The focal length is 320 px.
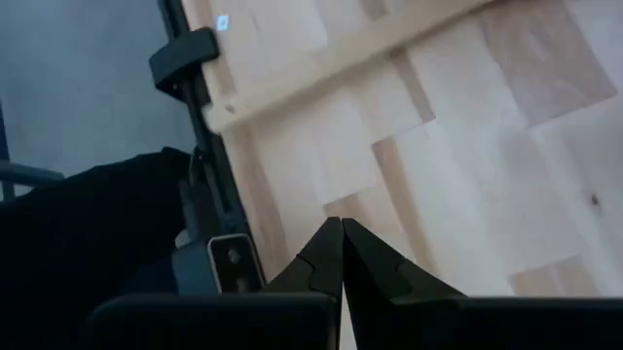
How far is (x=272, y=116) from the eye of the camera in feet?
0.740

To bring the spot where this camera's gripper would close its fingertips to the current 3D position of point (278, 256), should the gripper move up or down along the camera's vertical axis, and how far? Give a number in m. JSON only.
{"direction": "down", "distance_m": 0.035}

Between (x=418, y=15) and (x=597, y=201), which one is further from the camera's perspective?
(x=418, y=15)

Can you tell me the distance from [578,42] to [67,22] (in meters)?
1.904

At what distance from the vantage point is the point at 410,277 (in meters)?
0.064

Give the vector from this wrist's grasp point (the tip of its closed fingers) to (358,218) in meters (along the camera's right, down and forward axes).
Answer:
(0.019, 0.008, 0.093)

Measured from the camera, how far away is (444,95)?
0.196m

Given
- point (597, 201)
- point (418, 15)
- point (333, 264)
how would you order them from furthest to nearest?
point (418, 15) → point (597, 201) → point (333, 264)

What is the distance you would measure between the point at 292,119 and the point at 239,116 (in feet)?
0.135

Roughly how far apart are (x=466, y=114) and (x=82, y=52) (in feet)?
5.669

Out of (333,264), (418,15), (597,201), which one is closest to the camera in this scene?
(333,264)

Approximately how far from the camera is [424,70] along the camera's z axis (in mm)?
200

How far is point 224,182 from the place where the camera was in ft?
0.754

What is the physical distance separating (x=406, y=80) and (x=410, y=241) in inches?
4.02

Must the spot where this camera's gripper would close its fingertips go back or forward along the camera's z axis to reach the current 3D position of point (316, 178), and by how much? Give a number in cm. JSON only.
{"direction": "forward", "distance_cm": 10.3}

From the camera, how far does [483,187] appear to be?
7.27 inches

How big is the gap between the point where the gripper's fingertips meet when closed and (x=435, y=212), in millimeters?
103

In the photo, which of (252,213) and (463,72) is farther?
(252,213)

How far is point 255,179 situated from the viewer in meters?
0.224

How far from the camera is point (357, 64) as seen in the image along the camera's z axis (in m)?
0.212

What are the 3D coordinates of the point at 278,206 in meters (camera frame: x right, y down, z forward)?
(-0.023, 0.021, 0.217)

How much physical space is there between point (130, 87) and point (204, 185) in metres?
1.328

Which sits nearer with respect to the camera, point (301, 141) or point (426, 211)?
point (426, 211)

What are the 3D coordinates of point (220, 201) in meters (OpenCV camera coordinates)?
(-0.066, 0.018, 0.228)

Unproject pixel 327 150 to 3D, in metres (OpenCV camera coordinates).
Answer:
(0.011, -0.017, 0.212)

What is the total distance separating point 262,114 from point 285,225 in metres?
0.081

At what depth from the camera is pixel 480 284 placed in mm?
180
